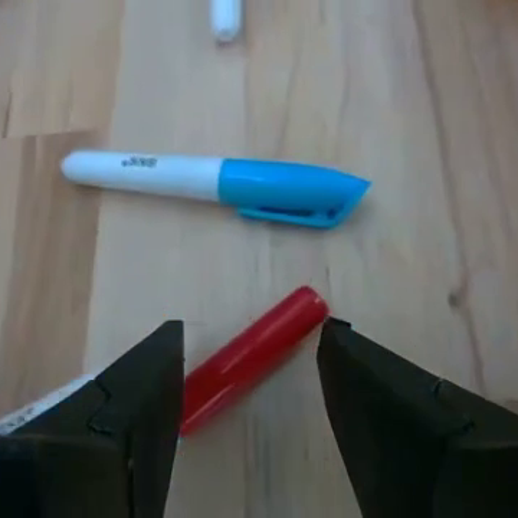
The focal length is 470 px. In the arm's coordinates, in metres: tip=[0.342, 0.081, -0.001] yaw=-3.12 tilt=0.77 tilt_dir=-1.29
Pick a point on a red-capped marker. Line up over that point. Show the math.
Red-capped marker: pixel (252, 351)
Where the gripper would land: (258, 348)
Gap right in the image ≈ -0.001 m
Gap up in the image ≈ -0.001 m
Image right, in the arm's axes = (cos(yaw), sin(yaw)) = (cos(-3.12), sin(-3.12)) = (-1.000, -0.022)
Image up, in the arm's axes = (-sin(yaw), cos(yaw)) = (0.022, -1.000)
Move = gap right · image right + gap up · image up = -0.001 · (-1.000, -0.022) + (-0.001) · (0.022, -1.000) = (0.001, 0.001) m
Goal = tip + move = (0.342, 0.081) + (0.001, 0.001) = (0.343, 0.082) m
Distance to move = √(0.001² + 0.001²) = 0.001 m
Lined up before moving (within 0.02 m)? 0.001 < 0.02, so yes
